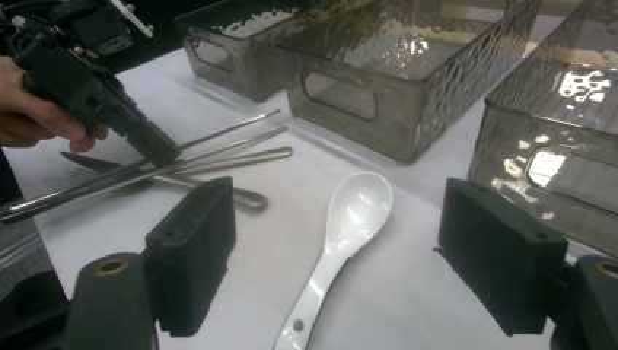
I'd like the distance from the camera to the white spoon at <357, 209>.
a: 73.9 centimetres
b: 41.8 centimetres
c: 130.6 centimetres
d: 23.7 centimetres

d: 23.7 centimetres

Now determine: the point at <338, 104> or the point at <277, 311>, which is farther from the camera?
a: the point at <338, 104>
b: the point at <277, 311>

a: the point at <338, 104>

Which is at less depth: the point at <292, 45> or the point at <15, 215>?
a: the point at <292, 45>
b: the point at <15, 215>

b: the point at <15, 215>

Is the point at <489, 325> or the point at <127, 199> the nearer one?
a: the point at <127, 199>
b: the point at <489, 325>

b: the point at <489, 325>

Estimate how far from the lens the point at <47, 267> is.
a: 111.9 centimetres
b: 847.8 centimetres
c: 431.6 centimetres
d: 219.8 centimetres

a: 111.9 centimetres

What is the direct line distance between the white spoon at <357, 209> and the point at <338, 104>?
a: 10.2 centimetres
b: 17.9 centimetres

a: 10.2 centimetres

